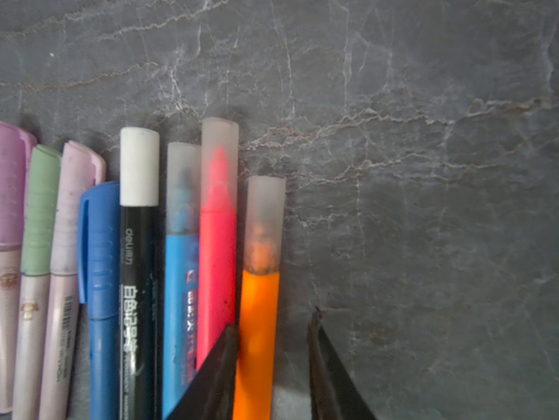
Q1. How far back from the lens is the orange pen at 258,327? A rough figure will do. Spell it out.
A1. Eighty-nine millimetres

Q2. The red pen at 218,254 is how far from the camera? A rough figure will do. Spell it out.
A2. Ninety-five millimetres

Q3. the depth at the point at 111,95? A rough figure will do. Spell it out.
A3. One hundred twelve millimetres

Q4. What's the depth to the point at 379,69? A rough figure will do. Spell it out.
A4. Ninety-four millimetres

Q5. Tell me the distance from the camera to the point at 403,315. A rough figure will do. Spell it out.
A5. Ninety-eight millimetres

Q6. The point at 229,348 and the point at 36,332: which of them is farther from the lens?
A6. The point at 36,332

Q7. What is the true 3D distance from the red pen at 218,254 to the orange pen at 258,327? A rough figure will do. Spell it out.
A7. Thirty millimetres

